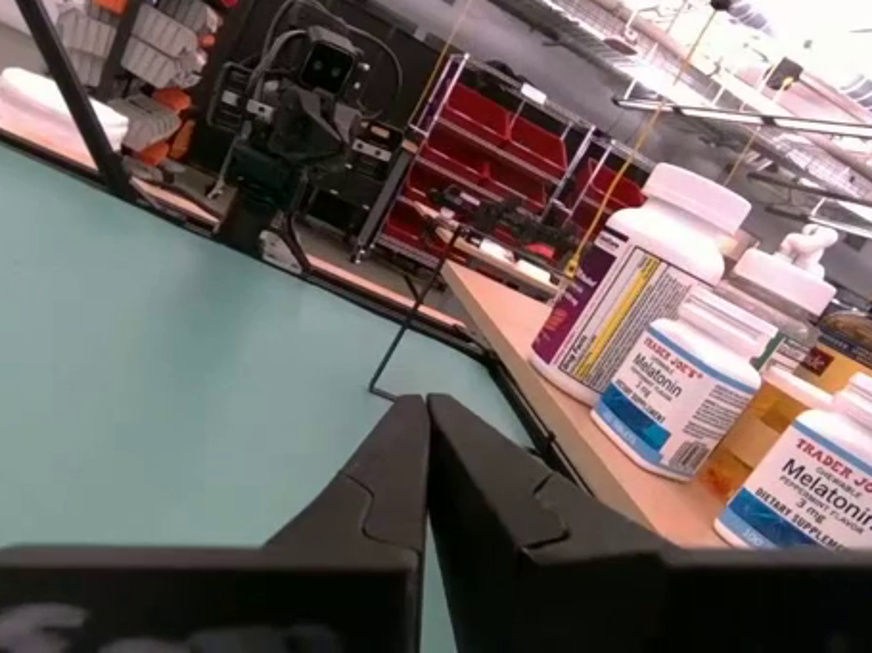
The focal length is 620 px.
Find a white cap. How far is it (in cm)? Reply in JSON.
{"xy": [675, 184], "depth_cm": 31.3}
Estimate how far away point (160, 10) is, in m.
2.57
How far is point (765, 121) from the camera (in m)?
4.48
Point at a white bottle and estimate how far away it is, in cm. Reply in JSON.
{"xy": [685, 385], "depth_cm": 27.1}
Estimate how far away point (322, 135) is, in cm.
53.4
